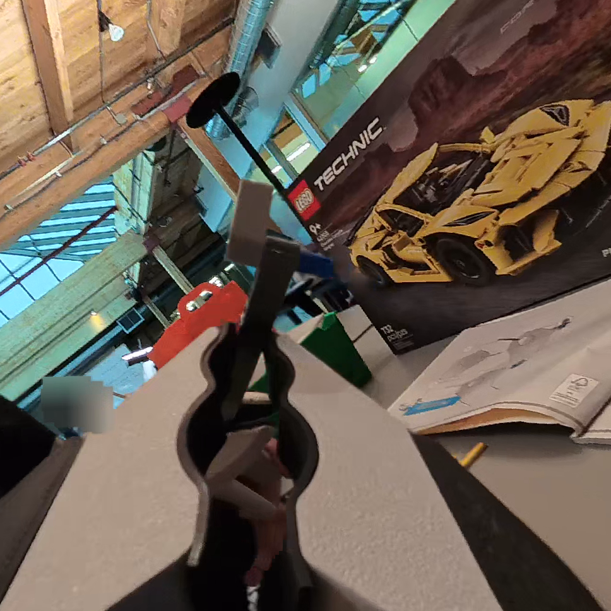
Query: Find the distance between pixel (x=498, y=517) and the camera.
Result: 7.7 centimetres
Query: Find the distance between pixel (x=95, y=40) and the camera.
Result: 471.5 centimetres
Query: Find the distance between pixel (x=466, y=425) and the camera.
Result: 37.3 centimetres
Query: Find the distance between pixel (x=165, y=10) and the camera.
Result: 486.1 centimetres
Query: Find the distance between pixel (x=164, y=492) and the camera.
Result: 7.7 centimetres
Query: Find the distance between pixel (x=481, y=284) and the camera.
Result: 56.8 centimetres
Query: Guess how far pixel (x=456, y=302) is from the lens.
Result: 59.8 centimetres
